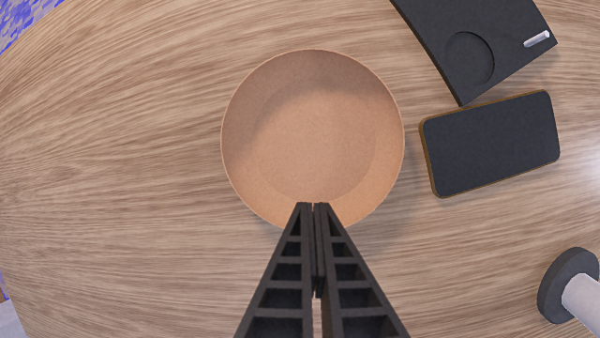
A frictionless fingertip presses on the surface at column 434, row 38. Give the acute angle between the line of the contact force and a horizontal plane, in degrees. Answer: ~90 degrees
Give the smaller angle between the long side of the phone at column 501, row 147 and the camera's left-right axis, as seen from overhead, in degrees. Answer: ~15 degrees
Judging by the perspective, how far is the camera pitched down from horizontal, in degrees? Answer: ~80 degrees
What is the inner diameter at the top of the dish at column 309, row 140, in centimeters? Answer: ~14.3cm
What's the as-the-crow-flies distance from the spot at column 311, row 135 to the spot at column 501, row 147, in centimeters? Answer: ~16.8cm
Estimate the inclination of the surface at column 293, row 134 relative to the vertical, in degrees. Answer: ~90 degrees
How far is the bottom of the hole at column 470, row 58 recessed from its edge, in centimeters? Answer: ~0.3cm
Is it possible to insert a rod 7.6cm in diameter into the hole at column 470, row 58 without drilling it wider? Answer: Nope
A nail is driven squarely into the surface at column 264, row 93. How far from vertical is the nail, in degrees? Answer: ~32 degrees
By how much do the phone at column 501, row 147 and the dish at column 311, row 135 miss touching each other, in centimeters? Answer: ~2.2cm
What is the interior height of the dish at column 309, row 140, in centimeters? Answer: ~2.4cm
